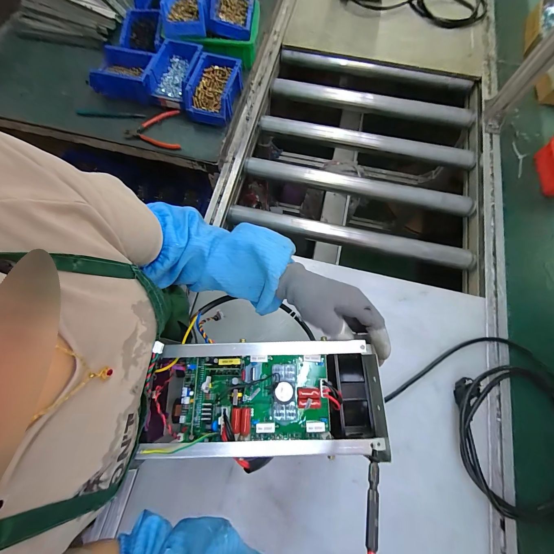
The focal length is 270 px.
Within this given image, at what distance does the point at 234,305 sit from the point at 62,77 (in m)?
0.838

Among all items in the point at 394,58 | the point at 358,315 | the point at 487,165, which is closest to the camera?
the point at 358,315

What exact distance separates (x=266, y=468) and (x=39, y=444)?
1.373ft

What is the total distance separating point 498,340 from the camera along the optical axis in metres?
0.542

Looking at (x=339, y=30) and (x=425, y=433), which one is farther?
(x=339, y=30)

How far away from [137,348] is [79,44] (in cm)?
102.1

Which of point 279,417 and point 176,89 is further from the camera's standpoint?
point 176,89

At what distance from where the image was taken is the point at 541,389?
50.6cm

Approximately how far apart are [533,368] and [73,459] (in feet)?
2.364

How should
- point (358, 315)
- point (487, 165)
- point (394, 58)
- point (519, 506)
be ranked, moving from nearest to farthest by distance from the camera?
point (358, 315) → point (519, 506) → point (487, 165) → point (394, 58)

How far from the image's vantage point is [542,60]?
59.4cm

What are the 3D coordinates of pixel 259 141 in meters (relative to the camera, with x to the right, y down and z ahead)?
(-0.063, -0.491, 0.971)

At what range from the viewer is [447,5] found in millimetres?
891

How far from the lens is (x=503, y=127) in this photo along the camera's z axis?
707mm

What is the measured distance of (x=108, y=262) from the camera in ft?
0.781

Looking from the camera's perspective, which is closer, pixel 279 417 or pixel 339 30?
pixel 279 417

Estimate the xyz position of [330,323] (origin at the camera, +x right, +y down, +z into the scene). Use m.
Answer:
(0.060, 0.053, 0.305)

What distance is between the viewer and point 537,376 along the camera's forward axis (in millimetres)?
513

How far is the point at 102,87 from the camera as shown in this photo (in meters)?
0.683

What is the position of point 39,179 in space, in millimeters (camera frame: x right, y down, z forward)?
(-168, -69, 190)

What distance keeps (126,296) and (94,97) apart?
774mm

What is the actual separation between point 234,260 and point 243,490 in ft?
1.374

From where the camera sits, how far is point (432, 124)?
31.74 inches
